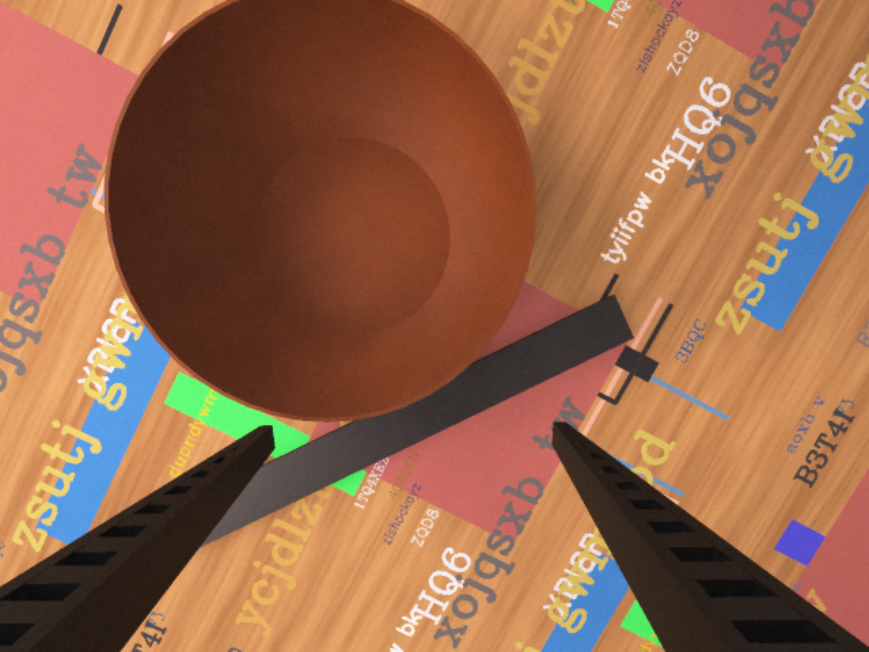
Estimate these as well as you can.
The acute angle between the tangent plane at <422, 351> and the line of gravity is 36 deg.
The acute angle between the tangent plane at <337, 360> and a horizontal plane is 47 deg.
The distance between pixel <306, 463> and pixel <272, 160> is 13.7 cm.
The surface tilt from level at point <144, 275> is 81 deg.
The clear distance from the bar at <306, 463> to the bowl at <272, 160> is 2.3 cm.
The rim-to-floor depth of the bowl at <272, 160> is 4.2 cm.
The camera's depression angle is 86 deg.
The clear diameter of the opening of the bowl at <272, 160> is 13.4 cm.
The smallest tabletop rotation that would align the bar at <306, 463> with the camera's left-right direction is 26 deg.
